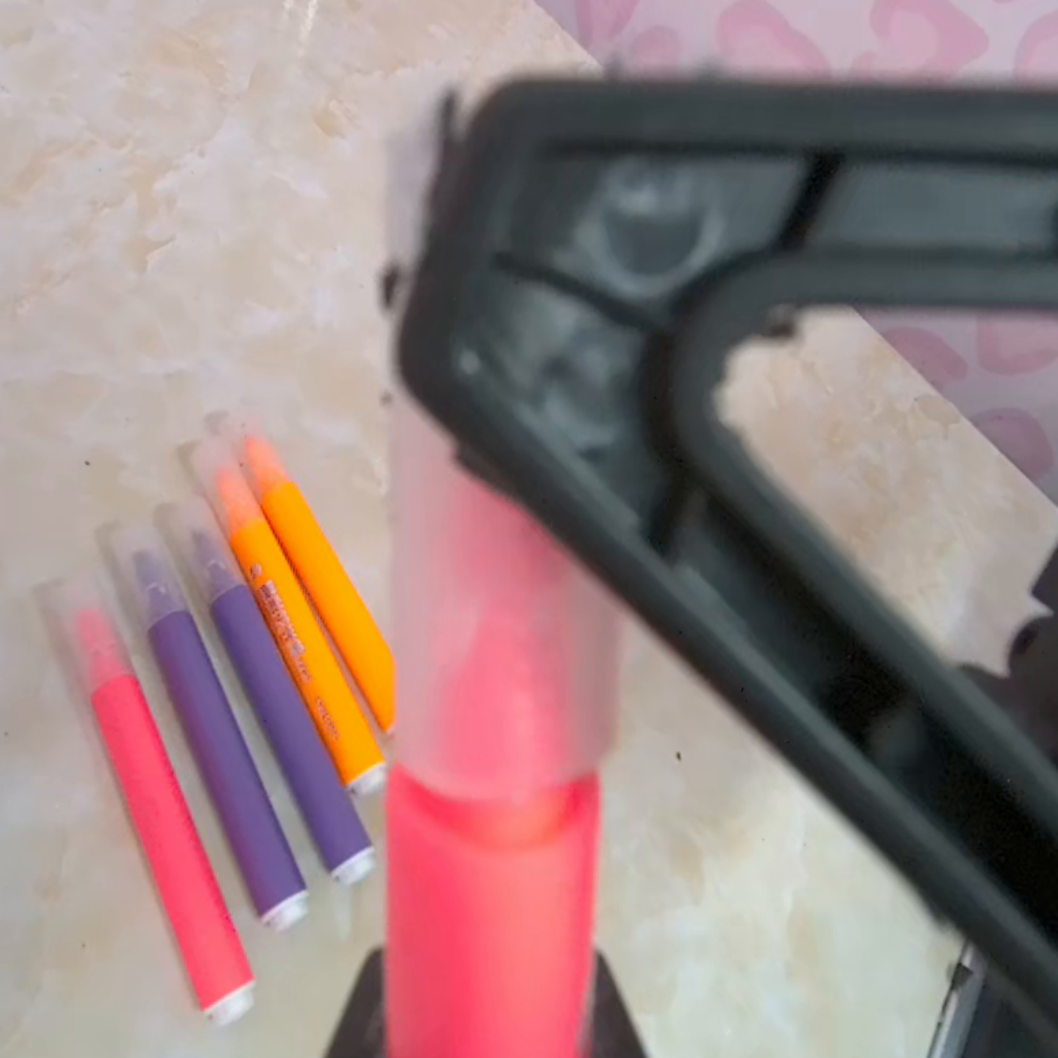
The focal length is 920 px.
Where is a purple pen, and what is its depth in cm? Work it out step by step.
Location: (299, 747)
Edge pixels: (182, 507), (360, 879)
Apparent span = √((360 - 182)² + (879 - 507)²) = 412 px
Actual span ≈ 13.7 cm
Depth = focal length · actual span / apparent span = 920 · 13.7 / 412 = 30.6 cm
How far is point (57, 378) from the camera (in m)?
0.346
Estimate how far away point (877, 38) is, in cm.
58.1
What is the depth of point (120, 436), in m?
0.344
